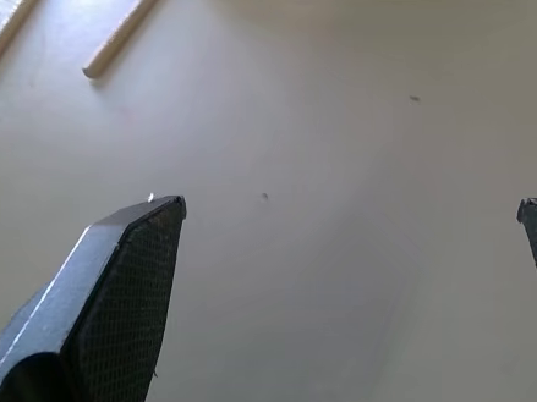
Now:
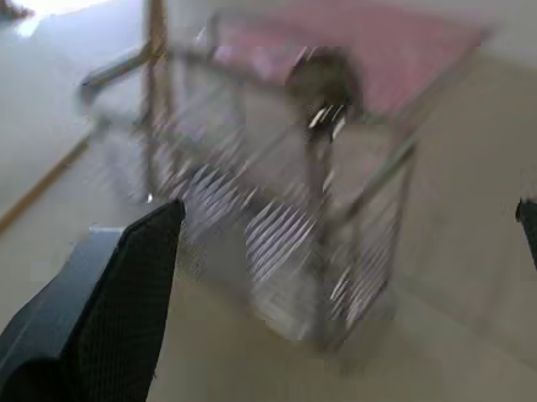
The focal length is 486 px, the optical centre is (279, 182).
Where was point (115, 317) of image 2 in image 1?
on the gripper
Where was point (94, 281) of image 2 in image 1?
on the gripper
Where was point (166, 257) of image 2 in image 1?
on the gripper
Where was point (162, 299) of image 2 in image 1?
on the gripper
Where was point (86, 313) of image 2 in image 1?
on the gripper
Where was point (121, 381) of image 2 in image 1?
on the gripper
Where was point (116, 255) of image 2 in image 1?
on the gripper
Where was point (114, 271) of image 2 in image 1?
on the gripper
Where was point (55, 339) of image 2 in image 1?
on the gripper
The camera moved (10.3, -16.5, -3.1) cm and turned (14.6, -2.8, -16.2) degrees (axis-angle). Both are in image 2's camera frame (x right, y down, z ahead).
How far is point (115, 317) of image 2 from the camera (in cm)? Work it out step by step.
In image 1: it moves with the camera, so can't triangulate
Depth ~ 6.9 cm
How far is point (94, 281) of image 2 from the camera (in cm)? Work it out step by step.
In image 1: it moves with the camera, so can't triangulate
Depth ~ 6.7 cm
